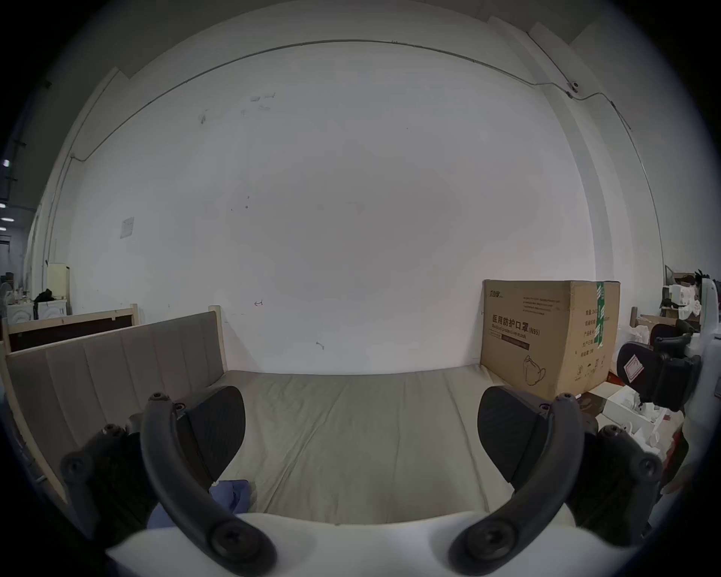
Say whether pixel (264, 377) is located less than 30 in from the camera that shot this.
(A) No
(B) Yes
(A)

Say whether pixel (383, 226) is located less than 20 in from the camera that shot this.
(A) Yes
(B) No
(B)

Say whether pixel (211, 186) is located less than 20 in from the camera that shot this.
(A) Yes
(B) No
(B)

Say whether pixel (278, 275) is located less than 100 in from the camera that shot this.
(A) Yes
(B) No
(A)

Say whether pixel (402, 274) is located less than 20 in from the camera that shot this.
(A) Yes
(B) No
(B)

